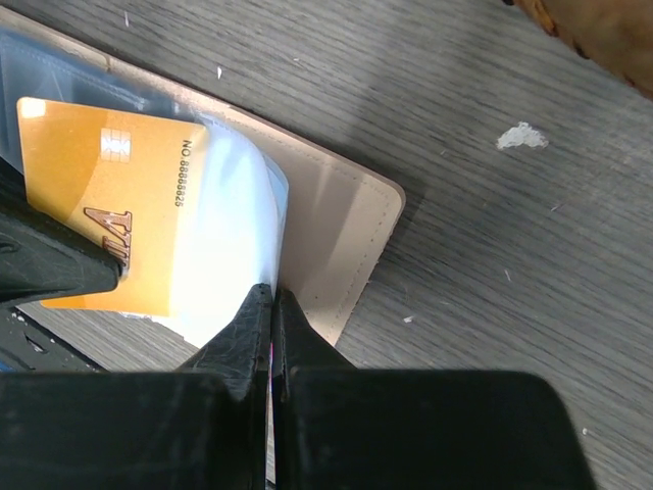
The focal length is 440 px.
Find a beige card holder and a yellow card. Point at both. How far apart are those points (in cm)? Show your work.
Beige card holder: at (347, 203), depth ≈ 13.0 cm
Yellow card: at (112, 160), depth ≈ 13.8 cm
Gap across the image ≈ 7.4 cm
Depth gap = 13.8 - 13.0 = 0.8 cm
Total distance = sqrt(gap across the image^2 + depth gap^2) = sqrt(7.4^2 + 0.8^2) = 7.4 cm
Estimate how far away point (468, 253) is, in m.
0.122
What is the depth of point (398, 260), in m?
0.133
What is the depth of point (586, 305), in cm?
11.5
